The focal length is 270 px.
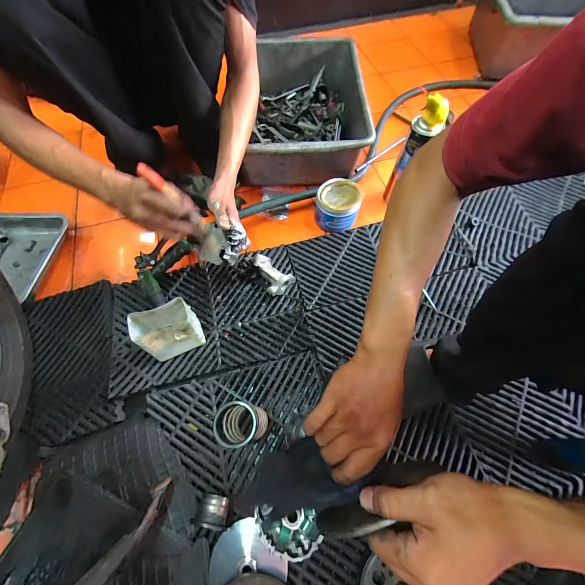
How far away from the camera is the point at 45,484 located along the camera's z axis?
452 millimetres

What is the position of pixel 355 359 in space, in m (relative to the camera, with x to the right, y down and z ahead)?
(0.072, 0.076, 0.312)

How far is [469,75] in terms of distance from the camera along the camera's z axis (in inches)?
43.42

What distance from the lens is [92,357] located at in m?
0.547

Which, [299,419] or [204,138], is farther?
[204,138]

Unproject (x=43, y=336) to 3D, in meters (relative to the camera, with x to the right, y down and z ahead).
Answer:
(-0.523, 0.092, 0.572)

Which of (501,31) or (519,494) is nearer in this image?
(519,494)

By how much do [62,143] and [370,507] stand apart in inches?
25.86

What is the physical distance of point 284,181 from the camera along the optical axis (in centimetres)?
70.9

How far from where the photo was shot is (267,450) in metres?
0.484

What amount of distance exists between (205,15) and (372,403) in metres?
0.598

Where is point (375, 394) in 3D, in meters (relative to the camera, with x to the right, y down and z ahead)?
(0.086, 0.105, 0.281)

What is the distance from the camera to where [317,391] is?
51.5cm

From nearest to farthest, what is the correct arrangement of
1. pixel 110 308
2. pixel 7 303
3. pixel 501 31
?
pixel 7 303
pixel 110 308
pixel 501 31

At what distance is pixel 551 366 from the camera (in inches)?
18.82

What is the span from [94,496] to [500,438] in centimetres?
69.7

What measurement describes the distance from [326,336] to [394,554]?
37.2 centimetres

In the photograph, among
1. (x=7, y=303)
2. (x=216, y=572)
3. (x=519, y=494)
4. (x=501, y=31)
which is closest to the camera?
(x=519, y=494)

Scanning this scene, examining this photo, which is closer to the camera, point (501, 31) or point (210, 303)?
point (210, 303)

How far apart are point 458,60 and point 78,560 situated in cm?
173.2

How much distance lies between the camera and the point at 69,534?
42.3 cm

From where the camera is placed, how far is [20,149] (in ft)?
1.451

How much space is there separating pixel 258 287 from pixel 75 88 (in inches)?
17.21
